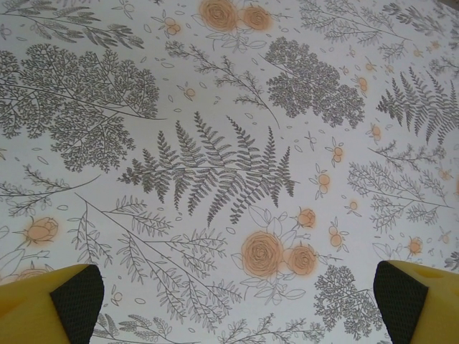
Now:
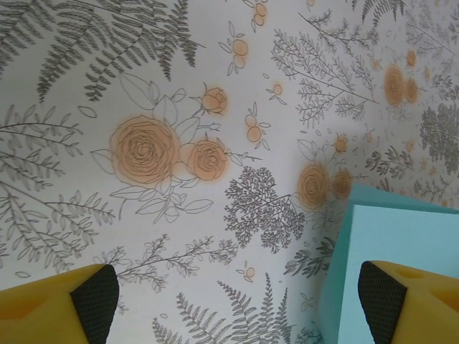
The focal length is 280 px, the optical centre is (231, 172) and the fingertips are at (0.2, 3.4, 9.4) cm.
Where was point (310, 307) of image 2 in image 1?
out of view
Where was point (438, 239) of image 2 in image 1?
out of view
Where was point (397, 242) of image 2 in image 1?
out of view
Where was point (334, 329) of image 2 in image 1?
out of view
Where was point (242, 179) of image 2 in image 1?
[327, 275]
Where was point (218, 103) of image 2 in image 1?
[309, 219]
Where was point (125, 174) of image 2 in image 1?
[249, 269]
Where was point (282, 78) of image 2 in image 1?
[356, 197]
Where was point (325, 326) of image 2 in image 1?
out of view
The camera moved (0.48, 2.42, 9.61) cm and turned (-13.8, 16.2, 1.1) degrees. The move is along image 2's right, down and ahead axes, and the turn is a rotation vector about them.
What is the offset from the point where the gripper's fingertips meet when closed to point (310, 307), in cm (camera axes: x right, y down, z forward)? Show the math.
Match in image 1: out of view, so can't triangulate
Depth by eye ≈ 24.7 cm
Right of the camera = (x - centre x) · depth / focal length = (310 - 231) · 24.7 / 280 = 7.0 cm
Down from the camera = (y - centre y) · depth / focal length = (307 - 172) · 24.7 / 280 = 11.9 cm
Offset = (right, down, depth) - fingertips = (7.0, 11.9, 24.7) - (0.2, 3.4, 9.4) = (6.8, 8.5, 15.3) cm
Between the fingers? no
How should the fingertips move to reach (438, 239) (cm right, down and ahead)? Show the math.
Match in image 1: out of view, so can't triangulate
Depth by eye ≈ 20.2 cm
Right of the camera ≈ 15.1 cm
Down from the camera ≈ 4.9 cm
Offset = (right, down, depth) - fingertips = (15.1, 4.9, 20.2) - (0.2, 3.4, 9.4) = (14.9, 1.5, 10.8) cm
Between the fingers? no
